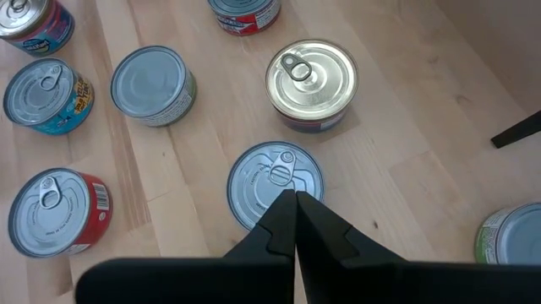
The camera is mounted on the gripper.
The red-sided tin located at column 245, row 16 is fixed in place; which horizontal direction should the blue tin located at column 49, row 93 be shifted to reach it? right
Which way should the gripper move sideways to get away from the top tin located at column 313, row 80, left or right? left
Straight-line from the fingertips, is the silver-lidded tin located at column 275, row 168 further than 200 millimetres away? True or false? false
